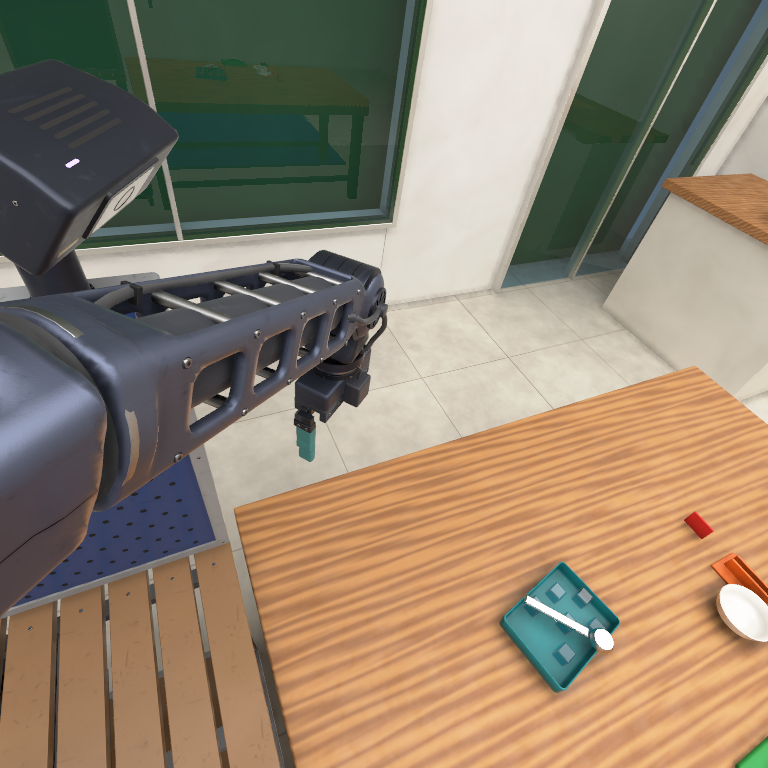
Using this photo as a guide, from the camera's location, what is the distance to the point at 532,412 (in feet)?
7.76

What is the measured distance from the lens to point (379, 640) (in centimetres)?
83.2

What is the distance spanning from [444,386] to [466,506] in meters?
1.39

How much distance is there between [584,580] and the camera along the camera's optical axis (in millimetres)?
967

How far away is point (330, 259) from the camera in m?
0.45

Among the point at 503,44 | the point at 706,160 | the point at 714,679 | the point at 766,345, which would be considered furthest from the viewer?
the point at 706,160

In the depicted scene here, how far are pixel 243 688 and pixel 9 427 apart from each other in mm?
735

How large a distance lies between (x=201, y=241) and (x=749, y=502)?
7.238ft

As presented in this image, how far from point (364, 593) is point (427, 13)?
2.08m

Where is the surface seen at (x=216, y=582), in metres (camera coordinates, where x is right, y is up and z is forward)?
(-0.300, -0.355, 0.789)

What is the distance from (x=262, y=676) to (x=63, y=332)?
1.42 metres

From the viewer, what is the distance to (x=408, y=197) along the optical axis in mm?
2345

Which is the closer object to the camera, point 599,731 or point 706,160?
point 599,731

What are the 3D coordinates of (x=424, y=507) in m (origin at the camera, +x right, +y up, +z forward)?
(0.095, -0.290, 1.037)

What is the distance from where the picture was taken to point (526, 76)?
2.14m

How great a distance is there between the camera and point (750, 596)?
3.153 feet

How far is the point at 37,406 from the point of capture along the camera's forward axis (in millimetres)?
135

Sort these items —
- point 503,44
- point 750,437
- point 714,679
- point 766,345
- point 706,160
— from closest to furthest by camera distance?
point 714,679 < point 750,437 < point 503,44 < point 766,345 < point 706,160

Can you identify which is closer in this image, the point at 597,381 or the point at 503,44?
the point at 503,44

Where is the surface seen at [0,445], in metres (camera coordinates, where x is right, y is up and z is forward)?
(-0.108, -0.017, 0.125)

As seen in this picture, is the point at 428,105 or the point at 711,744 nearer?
the point at 711,744

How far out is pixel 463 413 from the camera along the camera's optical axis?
2291mm

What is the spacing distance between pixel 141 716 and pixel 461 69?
2.44 m
